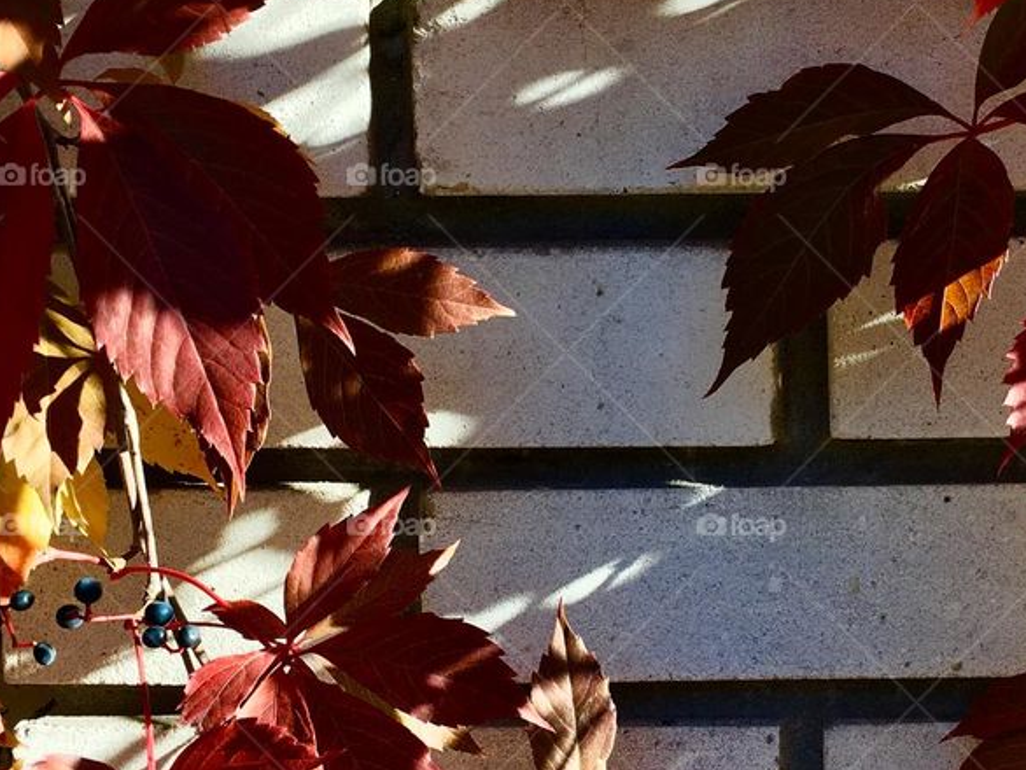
Query: What is the longest measurement of the berry cluster near (81, 613)?
1. 3.7 in 2. 2.2 in 3. 10.1 in 4. 6.1 in
Result: 2. 2.2 in
Query: distance camera the berry cluster near (81, 613)
1. 15.2 in 2. 4.6 in 3. 8.4 in 4. 27.6 in
Result: 4. 27.6 in
